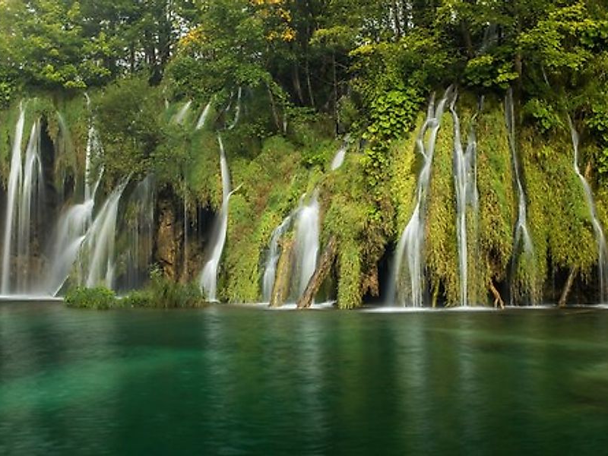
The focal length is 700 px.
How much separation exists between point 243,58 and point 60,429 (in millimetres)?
20087

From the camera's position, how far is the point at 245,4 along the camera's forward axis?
82.8 ft

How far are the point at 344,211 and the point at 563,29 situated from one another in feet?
27.1

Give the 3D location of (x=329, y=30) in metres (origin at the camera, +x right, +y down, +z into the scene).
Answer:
(0.82, -6.31, 22.51)

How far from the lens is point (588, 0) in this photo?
20.9 m

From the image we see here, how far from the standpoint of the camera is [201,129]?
26.2m

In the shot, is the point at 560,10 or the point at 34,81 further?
the point at 34,81

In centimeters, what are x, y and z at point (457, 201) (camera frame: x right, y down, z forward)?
(384, -68, 1759)

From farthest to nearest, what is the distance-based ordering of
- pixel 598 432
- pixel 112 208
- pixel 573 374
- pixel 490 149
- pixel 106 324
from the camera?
pixel 112 208 → pixel 490 149 → pixel 106 324 → pixel 573 374 → pixel 598 432

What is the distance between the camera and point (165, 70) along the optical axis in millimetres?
30417

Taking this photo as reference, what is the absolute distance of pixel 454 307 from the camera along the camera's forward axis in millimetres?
16926

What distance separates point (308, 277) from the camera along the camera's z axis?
61.1 feet

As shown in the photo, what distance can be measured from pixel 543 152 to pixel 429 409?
1285 cm

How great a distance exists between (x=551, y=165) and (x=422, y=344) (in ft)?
29.4

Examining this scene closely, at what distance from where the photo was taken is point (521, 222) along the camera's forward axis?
17.7 metres

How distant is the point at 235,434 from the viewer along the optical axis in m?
6.69

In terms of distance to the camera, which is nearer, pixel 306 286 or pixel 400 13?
pixel 306 286

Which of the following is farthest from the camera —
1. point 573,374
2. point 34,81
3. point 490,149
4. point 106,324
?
point 34,81

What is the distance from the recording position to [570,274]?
17500 mm

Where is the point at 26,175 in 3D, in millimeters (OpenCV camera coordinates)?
(-10697, -2006, 27277)

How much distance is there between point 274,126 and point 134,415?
1961 cm

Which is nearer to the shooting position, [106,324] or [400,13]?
[106,324]

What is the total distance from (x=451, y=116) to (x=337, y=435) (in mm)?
13709
